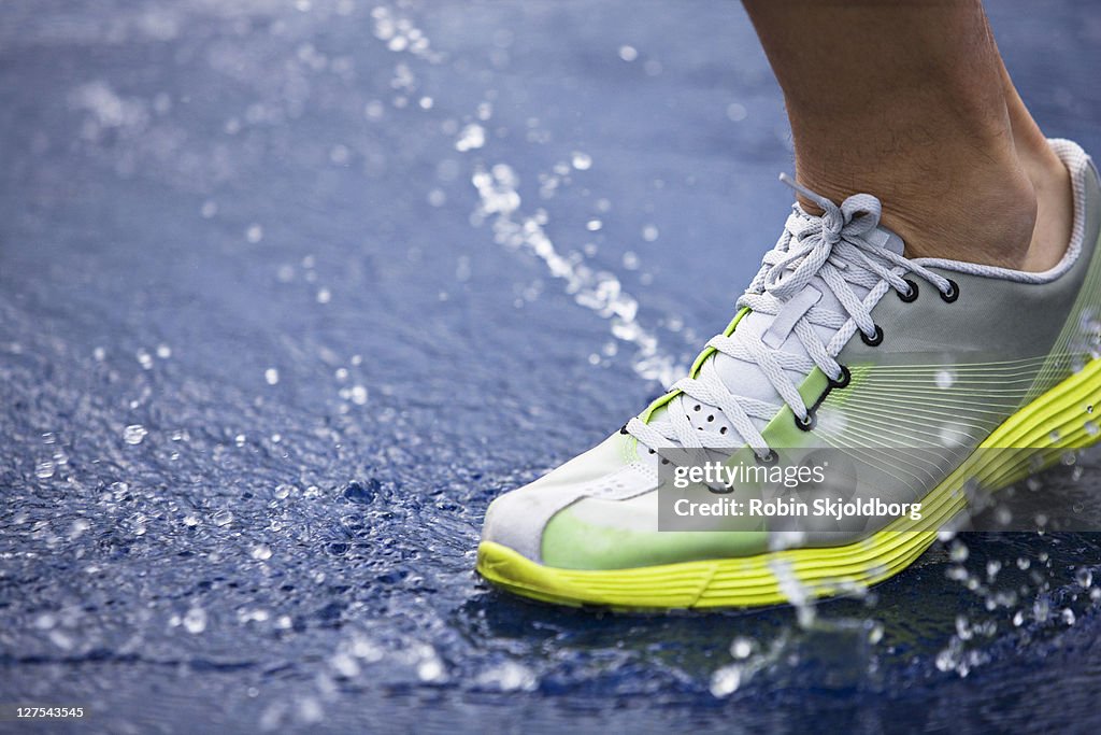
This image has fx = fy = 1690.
Query: Please tell me the depth of the shoe tongue @ <781, 337> as seen from the camera. A rough figure will do.
Result: 26 inches.
